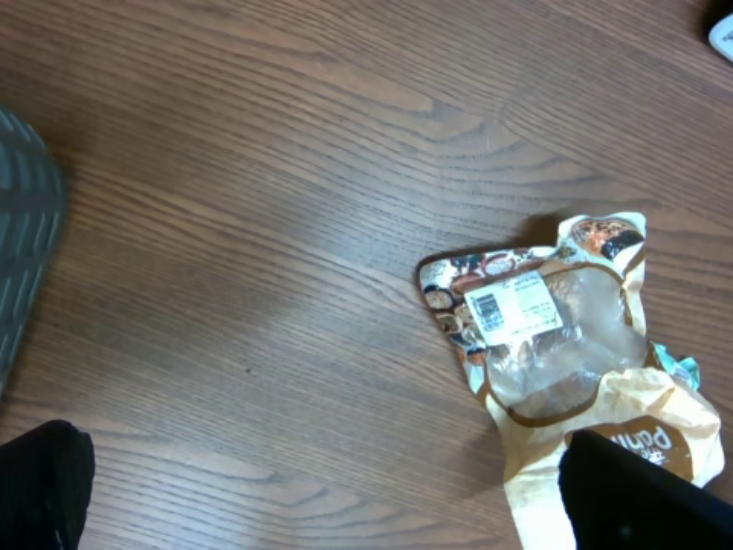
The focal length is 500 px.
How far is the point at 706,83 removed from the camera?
0.378 meters

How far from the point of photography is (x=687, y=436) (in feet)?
1.063

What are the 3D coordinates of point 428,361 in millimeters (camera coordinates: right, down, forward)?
(44, 62, 365)

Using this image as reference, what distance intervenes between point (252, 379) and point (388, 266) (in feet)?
0.407

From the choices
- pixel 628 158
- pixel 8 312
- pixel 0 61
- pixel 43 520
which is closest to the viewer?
pixel 43 520

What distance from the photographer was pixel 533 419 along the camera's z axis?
36.8cm

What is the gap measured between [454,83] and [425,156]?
5.3 cm

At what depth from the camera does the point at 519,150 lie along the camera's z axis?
14.11 inches

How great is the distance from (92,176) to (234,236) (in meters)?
0.099

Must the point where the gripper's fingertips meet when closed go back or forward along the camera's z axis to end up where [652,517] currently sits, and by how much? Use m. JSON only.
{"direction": "back", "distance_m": 0.020}

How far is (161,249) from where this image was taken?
1.054 feet

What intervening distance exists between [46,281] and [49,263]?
1.3 centimetres

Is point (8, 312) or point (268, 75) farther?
point (268, 75)

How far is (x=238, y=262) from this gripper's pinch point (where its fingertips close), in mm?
253

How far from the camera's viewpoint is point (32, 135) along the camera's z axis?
0.251 metres

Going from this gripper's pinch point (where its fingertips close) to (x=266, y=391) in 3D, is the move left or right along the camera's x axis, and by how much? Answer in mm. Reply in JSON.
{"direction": "left", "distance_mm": 62}

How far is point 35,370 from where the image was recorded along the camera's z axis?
0.316m

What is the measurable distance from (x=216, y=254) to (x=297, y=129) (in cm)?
10.0

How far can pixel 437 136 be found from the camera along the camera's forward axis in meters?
0.346

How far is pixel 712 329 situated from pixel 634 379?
0.357 ft

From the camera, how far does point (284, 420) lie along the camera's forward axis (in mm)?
351

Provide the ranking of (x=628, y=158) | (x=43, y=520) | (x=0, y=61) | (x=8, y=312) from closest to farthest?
(x=43, y=520) → (x=8, y=312) → (x=0, y=61) → (x=628, y=158)

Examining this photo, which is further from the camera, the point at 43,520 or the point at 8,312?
the point at 8,312

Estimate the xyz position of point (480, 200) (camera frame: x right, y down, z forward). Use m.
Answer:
(0.079, -0.052, 0.357)

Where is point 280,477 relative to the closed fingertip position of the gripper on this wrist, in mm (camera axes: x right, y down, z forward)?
(-54, 113, 261)

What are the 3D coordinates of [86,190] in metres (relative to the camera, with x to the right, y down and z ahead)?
(-0.183, -0.056, 0.308)
